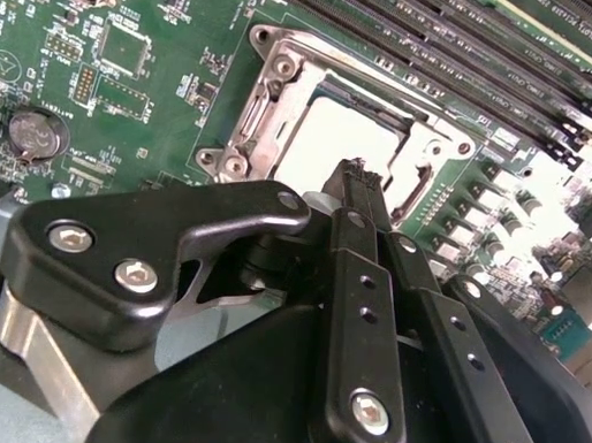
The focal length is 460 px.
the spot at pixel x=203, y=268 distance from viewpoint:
100 millimetres.
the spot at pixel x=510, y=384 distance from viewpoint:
96 millimetres.
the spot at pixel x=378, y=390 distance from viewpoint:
67 millimetres.
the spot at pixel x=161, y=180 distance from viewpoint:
204 millimetres.
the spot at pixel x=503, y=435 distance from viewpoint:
67 millimetres.
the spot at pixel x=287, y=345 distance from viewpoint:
78 millimetres.
